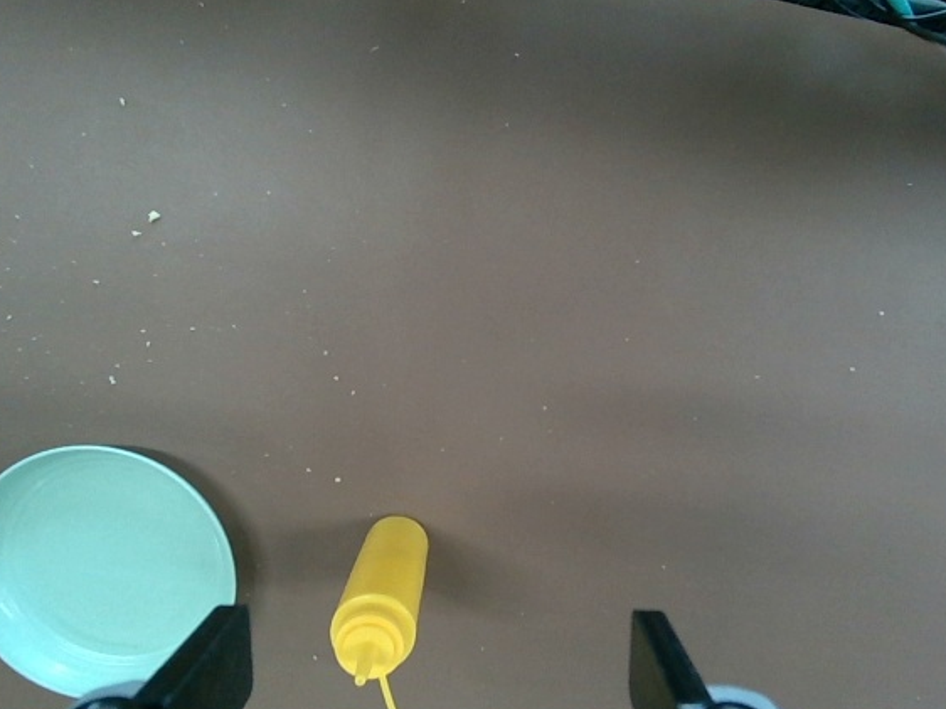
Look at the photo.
- Please say whether the mint-green plate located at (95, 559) lies to the right of the robot's hand.
- Nope
- How much does the wrist need to advance for the fingertips to be even with the mint-green plate?
- 32.1 cm
- Aligning with the yellow squeeze bottle. Lateral correction? Vertical correction?
- Left 5.2 cm, then down 9.4 cm
- how far ahead along the gripper direction is the yellow squeeze bottle
- 18.1 cm
